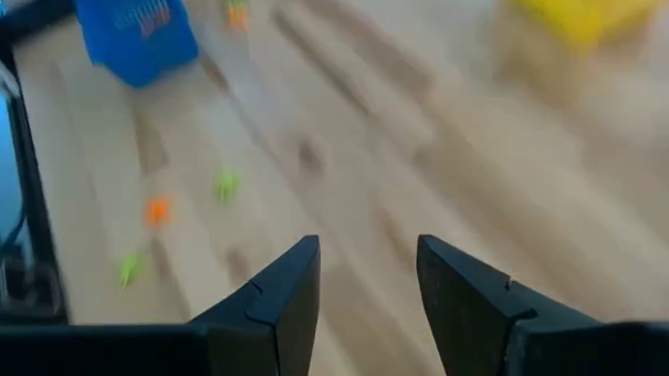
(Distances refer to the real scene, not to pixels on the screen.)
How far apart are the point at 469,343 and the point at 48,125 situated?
527mm

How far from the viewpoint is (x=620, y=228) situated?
262 millimetres

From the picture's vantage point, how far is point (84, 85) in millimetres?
455

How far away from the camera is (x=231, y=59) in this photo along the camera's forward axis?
429 mm

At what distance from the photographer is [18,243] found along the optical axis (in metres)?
0.327

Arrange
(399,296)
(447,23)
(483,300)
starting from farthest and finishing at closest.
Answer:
(447,23)
(399,296)
(483,300)

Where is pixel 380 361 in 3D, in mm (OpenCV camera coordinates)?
(33, 121, 250)

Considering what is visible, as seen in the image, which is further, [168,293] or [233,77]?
[233,77]

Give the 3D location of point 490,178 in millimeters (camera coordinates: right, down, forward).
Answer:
(131, -8, 299)

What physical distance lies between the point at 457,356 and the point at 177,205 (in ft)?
1.046

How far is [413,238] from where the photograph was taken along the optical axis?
0.942 ft

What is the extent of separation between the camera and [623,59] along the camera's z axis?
1.081ft

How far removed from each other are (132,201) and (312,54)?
0.246m

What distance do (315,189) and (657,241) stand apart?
26.2 cm

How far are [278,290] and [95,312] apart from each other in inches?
12.48

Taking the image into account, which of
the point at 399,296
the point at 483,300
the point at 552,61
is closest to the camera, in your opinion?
the point at 483,300

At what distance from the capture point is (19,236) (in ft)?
1.124

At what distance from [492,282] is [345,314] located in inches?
8.31

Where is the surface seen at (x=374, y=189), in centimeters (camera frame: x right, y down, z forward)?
(3.5, 0.1, 31.4)

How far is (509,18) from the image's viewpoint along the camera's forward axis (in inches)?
14.95

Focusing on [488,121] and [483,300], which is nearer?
[483,300]

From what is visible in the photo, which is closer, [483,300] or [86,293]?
[483,300]

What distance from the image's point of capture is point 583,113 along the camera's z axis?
1.023ft
